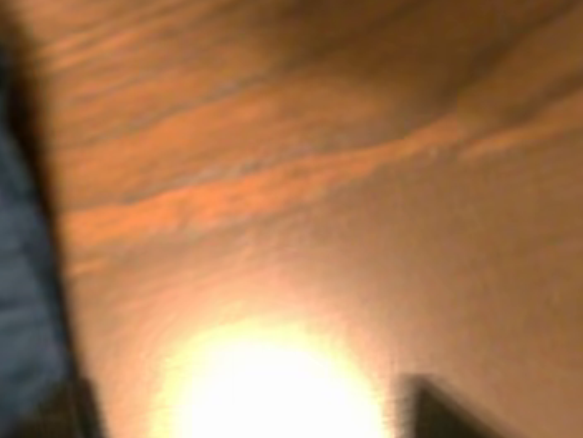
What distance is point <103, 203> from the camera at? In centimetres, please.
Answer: 20
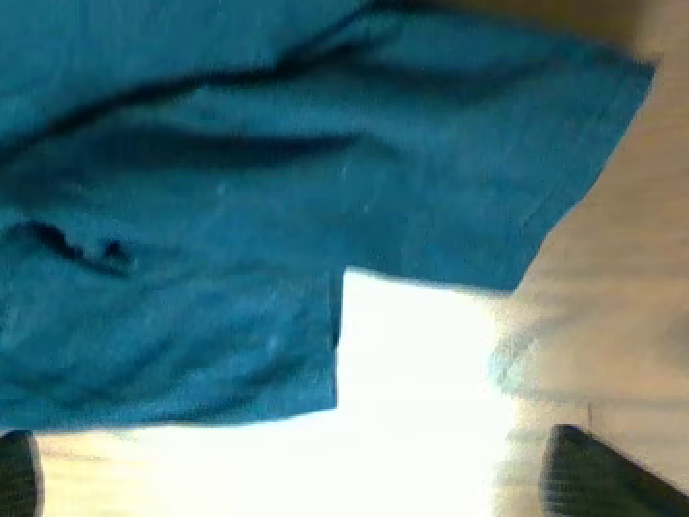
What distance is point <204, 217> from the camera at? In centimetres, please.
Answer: 28
